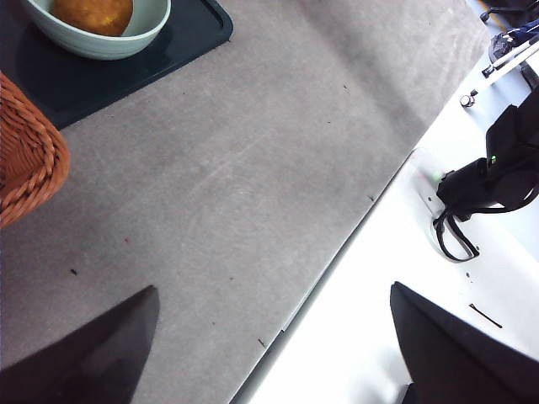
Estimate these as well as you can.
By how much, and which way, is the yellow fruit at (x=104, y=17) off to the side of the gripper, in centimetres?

14.3 centimetres left

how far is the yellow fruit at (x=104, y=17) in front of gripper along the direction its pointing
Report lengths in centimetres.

24.6 centimetres

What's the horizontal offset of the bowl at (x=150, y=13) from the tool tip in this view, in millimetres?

116 millimetres left

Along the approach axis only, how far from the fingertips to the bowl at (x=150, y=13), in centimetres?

28.6 centimetres

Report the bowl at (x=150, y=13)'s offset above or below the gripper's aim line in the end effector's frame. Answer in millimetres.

111 millimetres up

